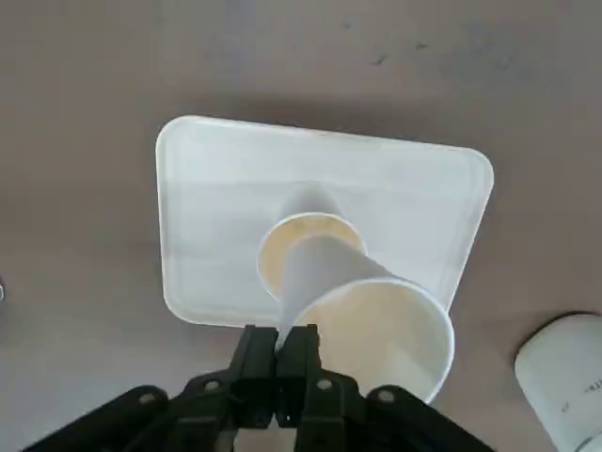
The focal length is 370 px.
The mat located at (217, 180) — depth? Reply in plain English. Looks like 336 mm.
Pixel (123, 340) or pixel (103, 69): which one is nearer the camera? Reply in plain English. That would be pixel (103, 69).
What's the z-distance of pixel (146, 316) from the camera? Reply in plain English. Roughly 405 mm.
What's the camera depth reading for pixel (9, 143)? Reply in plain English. It's roughly 325 mm from the lens.
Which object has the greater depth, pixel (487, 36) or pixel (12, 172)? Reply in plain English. Looks like pixel (12, 172).
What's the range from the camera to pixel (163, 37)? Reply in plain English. Approximately 290 mm.
